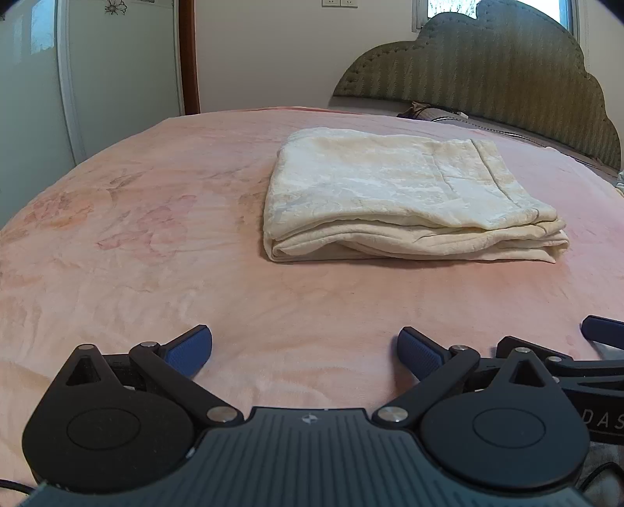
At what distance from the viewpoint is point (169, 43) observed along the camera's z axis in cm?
99.0

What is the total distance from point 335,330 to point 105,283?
160mm

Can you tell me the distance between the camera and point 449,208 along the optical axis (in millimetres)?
197

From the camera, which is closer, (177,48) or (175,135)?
(175,135)

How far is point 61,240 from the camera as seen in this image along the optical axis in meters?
0.203

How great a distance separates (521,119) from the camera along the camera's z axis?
1.143 m

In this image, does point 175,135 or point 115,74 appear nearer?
point 175,135

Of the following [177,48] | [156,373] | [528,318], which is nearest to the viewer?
[156,373]

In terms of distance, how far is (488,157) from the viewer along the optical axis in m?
0.294

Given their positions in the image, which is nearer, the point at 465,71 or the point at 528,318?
the point at 528,318

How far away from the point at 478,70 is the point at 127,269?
1636 millimetres

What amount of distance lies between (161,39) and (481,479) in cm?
156.6

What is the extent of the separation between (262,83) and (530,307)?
1.504 m

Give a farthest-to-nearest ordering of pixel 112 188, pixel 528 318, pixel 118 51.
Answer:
pixel 118 51 > pixel 112 188 > pixel 528 318

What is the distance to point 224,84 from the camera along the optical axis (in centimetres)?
127.1

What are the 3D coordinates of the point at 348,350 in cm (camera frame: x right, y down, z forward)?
(2.0, 4.4, 14.2)

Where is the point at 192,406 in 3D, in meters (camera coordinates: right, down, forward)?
(-0.030, 0.036, 0.063)

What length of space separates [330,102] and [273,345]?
144.1 centimetres

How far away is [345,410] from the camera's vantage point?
0.208 feet

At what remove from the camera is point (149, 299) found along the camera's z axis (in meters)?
0.162

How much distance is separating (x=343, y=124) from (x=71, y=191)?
0.493m

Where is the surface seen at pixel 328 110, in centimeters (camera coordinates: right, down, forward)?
(4.8, -37.0, 64.0)

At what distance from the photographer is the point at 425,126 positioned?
585 mm
